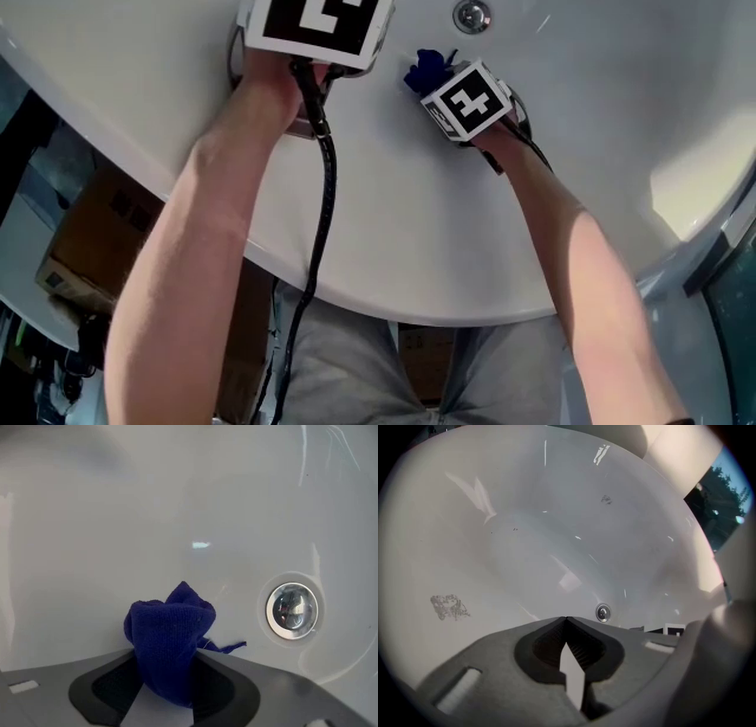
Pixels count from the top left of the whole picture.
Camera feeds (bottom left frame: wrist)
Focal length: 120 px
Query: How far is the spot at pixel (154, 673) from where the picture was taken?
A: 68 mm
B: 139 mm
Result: A
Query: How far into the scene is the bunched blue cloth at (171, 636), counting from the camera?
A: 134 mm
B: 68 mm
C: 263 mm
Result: B
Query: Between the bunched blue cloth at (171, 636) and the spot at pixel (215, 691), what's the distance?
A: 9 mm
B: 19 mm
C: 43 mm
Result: C
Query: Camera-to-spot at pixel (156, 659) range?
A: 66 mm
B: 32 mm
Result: A
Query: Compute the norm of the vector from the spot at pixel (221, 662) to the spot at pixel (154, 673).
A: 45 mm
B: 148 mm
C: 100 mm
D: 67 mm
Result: A
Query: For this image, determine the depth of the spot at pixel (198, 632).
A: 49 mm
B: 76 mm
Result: B
